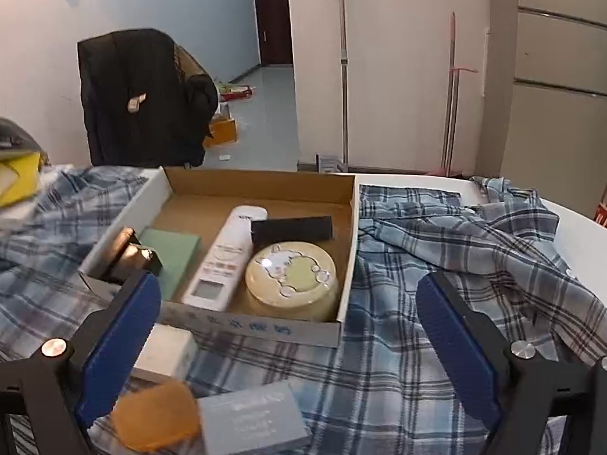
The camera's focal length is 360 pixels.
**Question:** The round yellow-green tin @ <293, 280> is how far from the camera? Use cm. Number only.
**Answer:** 25.7

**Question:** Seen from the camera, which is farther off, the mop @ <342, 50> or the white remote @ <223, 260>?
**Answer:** mop

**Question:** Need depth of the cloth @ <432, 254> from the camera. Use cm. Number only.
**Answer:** 32.7

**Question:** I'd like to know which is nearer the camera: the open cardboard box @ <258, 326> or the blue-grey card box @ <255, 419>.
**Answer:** blue-grey card box

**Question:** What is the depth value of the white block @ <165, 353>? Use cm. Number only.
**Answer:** 23.3

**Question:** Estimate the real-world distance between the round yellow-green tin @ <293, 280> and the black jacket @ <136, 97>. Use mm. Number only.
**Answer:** 1433

